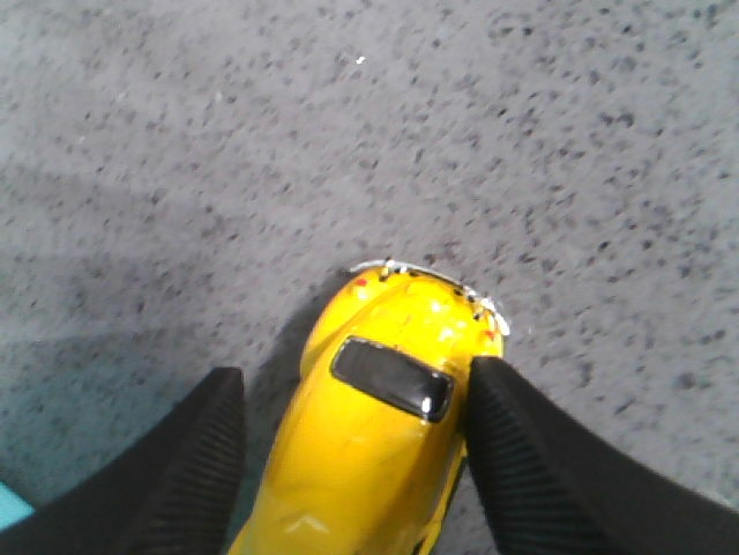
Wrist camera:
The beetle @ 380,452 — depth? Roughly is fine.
11 cm
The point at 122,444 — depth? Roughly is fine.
19 cm
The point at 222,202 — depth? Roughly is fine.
18 cm
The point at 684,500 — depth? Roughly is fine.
7 cm
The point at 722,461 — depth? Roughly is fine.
14 cm
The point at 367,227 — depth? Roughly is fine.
16 cm
